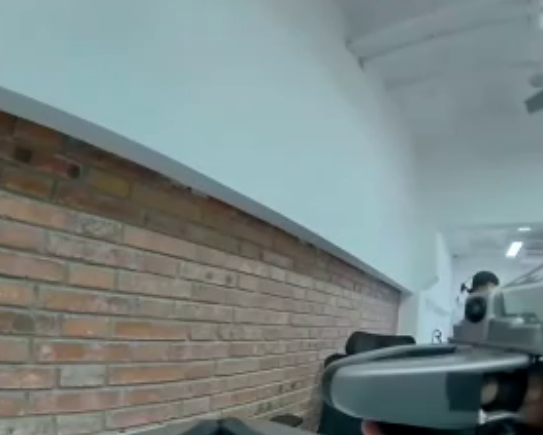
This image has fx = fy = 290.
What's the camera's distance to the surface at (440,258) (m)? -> 3.10
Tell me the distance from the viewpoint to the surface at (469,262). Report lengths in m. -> 4.04
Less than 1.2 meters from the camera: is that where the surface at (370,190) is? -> No.
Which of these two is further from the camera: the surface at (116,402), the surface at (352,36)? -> surface at (352,36)
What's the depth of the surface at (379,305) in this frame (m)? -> 2.25
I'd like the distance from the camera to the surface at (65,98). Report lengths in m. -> 0.45
